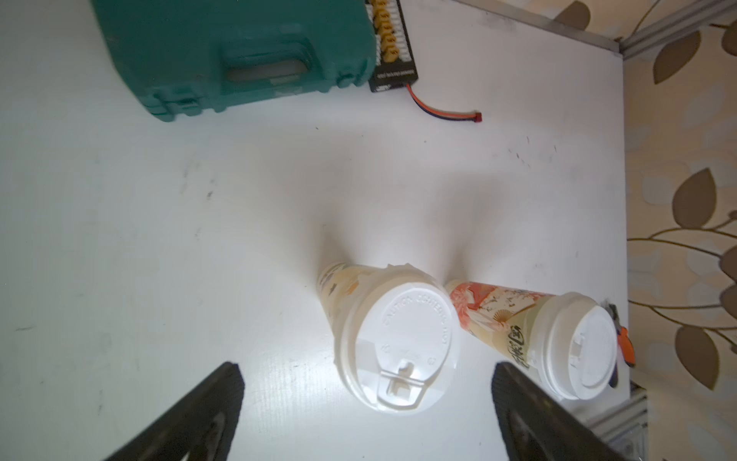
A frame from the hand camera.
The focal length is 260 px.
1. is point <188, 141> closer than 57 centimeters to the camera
yep
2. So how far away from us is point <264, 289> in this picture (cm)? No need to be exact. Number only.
30
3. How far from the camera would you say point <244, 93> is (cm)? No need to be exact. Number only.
25
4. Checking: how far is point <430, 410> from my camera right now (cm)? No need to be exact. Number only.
38
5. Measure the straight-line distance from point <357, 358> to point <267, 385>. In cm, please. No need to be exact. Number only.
20
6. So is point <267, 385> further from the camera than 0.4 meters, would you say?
nope
